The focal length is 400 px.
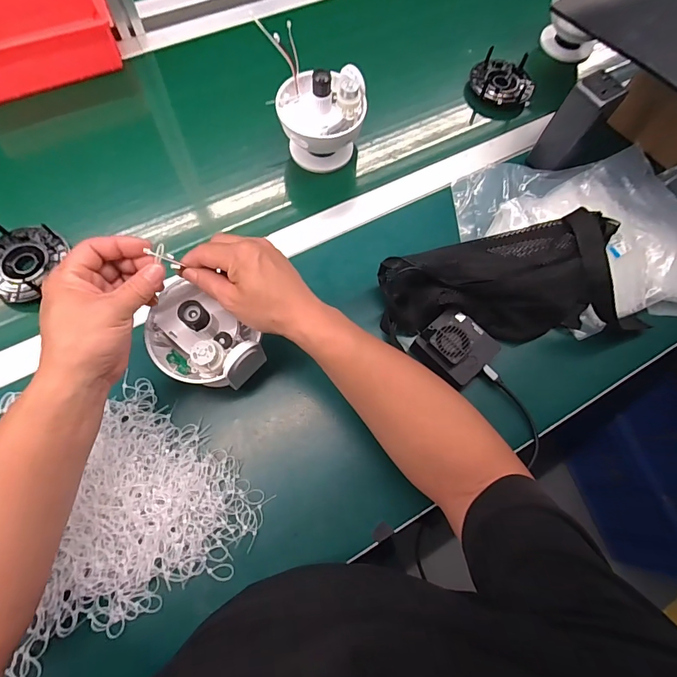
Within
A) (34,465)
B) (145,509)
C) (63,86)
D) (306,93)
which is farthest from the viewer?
(63,86)

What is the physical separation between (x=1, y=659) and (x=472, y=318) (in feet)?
1.670

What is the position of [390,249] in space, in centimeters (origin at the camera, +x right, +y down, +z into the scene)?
(7.1, -12.2, 54.0)

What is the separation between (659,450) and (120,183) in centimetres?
127.8

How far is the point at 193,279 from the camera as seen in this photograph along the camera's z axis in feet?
1.221

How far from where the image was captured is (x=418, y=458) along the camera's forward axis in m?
0.360

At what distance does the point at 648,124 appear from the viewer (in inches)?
22.67

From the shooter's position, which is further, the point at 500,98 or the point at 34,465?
the point at 500,98

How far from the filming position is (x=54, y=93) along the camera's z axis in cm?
61.3

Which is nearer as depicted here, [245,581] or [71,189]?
[245,581]

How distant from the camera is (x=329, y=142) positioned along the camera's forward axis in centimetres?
52.4

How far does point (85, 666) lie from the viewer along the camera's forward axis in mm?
361

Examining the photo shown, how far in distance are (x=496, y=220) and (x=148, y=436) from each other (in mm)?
513

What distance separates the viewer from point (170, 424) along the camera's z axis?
43.5 centimetres

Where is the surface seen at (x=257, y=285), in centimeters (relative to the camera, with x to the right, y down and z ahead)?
(-6.9, -4.5, 34.0)

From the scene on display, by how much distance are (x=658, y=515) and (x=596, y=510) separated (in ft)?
0.573

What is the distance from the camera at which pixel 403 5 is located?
70.0 cm

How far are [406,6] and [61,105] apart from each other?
0.606m

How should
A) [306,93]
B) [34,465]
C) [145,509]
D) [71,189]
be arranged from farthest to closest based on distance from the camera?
[71,189] > [306,93] > [145,509] > [34,465]

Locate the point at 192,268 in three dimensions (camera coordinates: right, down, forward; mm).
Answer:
(-136, -65, 369)

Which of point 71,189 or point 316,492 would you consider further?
point 71,189

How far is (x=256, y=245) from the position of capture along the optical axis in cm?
35.4

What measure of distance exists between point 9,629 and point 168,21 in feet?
2.727
